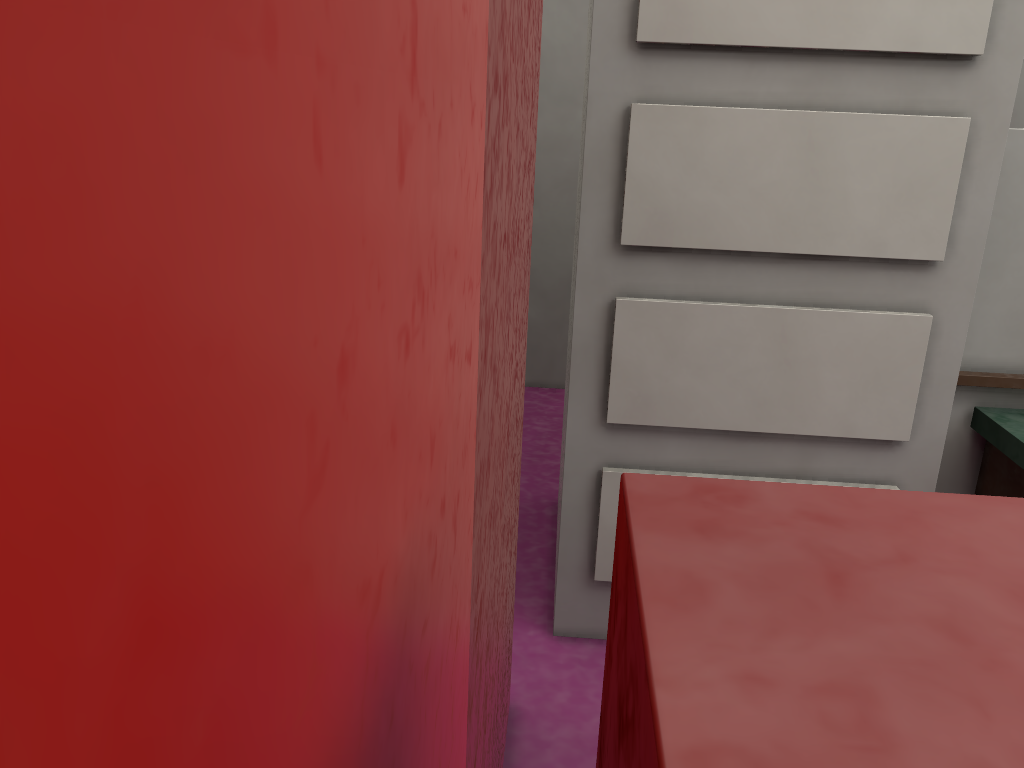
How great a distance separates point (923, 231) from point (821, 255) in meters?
0.227

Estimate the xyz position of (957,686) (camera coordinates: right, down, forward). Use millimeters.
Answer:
(130, 89, 256)

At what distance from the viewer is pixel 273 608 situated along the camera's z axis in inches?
8.79

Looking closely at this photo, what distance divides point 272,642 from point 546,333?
169.09 inches

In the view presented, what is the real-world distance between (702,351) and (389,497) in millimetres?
1843

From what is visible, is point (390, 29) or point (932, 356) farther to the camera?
point (932, 356)

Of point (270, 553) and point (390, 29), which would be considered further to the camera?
point (390, 29)

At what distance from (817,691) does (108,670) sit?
19.3 cm

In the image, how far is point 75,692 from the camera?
0.130 meters

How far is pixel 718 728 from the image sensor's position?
235 millimetres

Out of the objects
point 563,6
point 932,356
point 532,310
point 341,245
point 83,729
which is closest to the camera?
point 83,729

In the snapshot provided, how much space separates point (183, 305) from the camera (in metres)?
0.159

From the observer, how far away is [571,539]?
235.0 centimetres

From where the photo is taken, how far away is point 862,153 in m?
1.978

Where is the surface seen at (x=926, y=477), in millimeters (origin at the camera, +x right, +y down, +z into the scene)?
(1055, 238, 2231)

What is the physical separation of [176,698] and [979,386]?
249.9cm

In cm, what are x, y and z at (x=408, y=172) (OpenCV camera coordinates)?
(-4.4, -9.1, 37.5)

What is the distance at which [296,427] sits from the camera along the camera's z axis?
23.4cm

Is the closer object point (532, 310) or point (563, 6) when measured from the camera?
point (563, 6)

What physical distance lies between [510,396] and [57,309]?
3.983 ft

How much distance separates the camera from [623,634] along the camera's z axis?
1.110 feet

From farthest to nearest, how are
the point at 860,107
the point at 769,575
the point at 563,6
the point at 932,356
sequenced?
the point at 563,6 → the point at 932,356 → the point at 860,107 → the point at 769,575

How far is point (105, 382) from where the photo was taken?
0.134 meters
